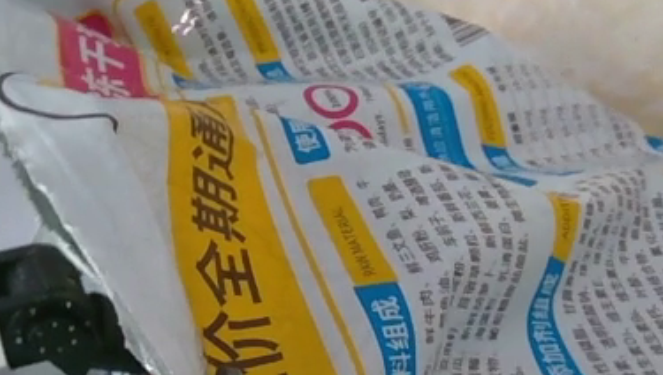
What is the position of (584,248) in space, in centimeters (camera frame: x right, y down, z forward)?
(7.3, 1.8, 23.3)

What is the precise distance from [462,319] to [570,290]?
1.79 inches

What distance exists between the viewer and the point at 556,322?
0.694 ft

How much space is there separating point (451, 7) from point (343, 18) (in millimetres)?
204

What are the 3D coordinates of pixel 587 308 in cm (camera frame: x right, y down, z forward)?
(7.0, 3.4, 22.1)

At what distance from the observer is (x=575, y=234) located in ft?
0.762

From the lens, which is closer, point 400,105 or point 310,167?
point 310,167

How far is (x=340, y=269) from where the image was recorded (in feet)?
0.581

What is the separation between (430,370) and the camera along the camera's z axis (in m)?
0.178

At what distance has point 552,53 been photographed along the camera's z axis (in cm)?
40.5

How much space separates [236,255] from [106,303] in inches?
17.45

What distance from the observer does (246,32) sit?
259mm

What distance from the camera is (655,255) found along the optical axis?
0.250 meters

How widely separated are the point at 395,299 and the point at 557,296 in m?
0.060

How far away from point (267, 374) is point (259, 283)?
0.069 ft

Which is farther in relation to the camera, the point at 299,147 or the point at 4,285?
the point at 4,285

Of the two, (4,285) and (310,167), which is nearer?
(310,167)

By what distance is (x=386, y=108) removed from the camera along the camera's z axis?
0.813 ft

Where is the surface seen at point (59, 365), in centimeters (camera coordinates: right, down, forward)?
(-20.0, 12.9, 53.1)

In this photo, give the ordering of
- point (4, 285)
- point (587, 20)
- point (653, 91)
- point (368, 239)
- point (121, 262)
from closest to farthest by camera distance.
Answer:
point (121, 262)
point (368, 239)
point (653, 91)
point (587, 20)
point (4, 285)

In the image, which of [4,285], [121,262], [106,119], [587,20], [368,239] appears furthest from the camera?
[4,285]

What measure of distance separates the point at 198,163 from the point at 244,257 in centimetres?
2.4

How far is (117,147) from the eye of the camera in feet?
0.504
